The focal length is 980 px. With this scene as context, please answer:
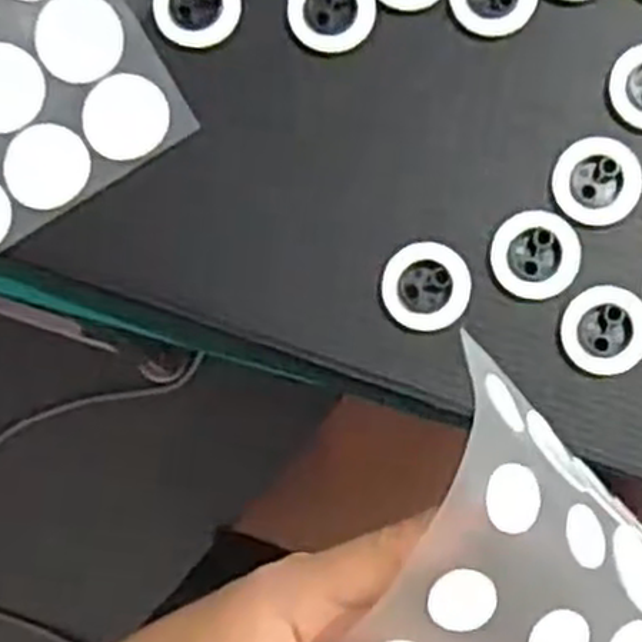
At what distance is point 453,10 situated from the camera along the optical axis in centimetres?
33.9

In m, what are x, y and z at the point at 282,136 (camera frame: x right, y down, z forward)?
(-0.013, -0.059, 0.335)

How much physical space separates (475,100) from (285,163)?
0.216ft

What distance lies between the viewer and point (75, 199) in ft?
1.108

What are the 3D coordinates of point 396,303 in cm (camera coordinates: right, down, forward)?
(2.5, -0.4, 32.3)

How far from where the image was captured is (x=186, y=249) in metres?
0.325

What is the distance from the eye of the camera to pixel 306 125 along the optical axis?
1.100 ft

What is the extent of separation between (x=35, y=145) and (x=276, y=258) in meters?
0.090

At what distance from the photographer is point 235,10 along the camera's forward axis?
34.2cm

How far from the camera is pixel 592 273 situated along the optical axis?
1.059ft

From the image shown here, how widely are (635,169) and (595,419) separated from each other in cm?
8.3

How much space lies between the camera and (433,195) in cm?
32.9

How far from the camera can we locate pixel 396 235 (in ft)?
1.071

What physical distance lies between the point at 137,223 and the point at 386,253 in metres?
0.083

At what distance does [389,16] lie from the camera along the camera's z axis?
1.118ft

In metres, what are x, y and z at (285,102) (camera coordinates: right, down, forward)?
(-0.012, -0.070, 0.337)

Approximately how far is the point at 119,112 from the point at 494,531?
18.8 centimetres

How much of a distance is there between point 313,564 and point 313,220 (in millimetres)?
116
